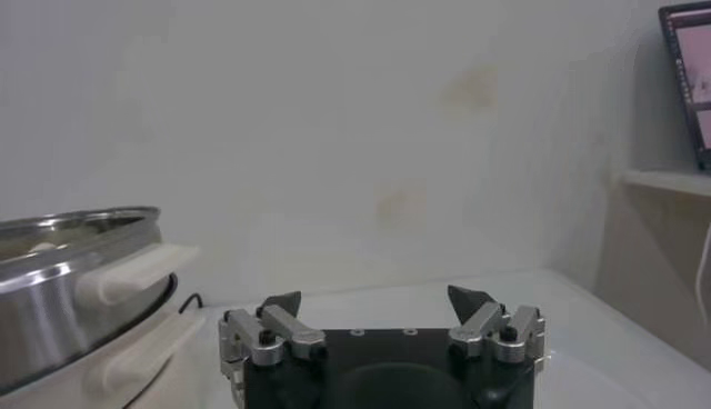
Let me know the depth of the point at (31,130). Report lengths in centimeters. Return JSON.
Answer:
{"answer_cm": 58.5}
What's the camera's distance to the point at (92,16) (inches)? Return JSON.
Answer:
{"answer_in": 21.6}
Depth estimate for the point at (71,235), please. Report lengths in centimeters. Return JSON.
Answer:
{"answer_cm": 41.4}
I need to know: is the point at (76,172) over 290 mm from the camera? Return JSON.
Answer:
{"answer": true}
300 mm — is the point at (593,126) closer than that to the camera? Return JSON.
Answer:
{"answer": false}
